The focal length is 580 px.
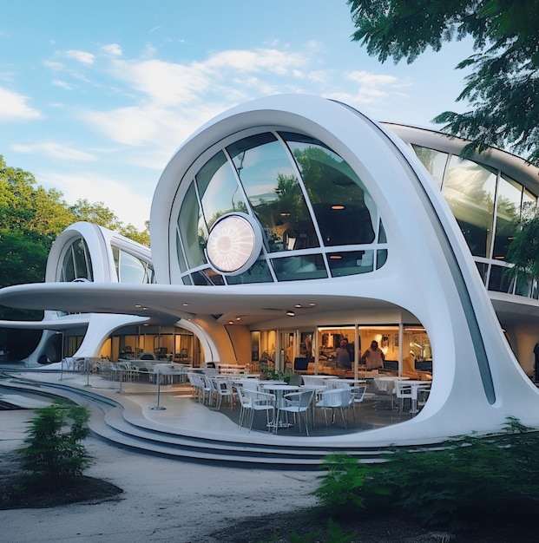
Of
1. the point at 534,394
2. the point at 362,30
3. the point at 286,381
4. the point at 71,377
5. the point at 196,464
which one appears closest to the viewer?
the point at 362,30

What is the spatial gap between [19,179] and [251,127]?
4497cm

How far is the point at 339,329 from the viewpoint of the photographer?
21016 mm

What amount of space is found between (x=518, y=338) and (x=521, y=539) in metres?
22.2

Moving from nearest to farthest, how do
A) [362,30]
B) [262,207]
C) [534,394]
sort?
[362,30] < [534,394] < [262,207]

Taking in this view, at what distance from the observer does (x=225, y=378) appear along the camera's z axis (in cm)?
1645

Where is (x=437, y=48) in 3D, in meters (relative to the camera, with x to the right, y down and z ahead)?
(2.16, -2.88, 7.49)

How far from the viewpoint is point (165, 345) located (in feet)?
120

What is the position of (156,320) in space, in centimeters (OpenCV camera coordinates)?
(-625, 271, 3222)

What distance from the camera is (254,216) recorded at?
20.2 metres

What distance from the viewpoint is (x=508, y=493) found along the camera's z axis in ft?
17.3

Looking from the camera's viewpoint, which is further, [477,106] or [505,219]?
[505,219]

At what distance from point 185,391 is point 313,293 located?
24.0ft

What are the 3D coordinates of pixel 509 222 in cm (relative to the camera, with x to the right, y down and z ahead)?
(835, -170, 2022)

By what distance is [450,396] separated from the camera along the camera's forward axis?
12031 millimetres

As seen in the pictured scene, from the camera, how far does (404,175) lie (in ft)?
50.4

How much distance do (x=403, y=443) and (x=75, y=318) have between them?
114 feet

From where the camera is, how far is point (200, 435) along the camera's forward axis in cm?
1113

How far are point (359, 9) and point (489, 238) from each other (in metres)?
14.3

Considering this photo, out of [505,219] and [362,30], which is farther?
[505,219]

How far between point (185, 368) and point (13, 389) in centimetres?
845

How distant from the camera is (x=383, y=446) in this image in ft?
34.1

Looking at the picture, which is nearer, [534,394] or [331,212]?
[534,394]
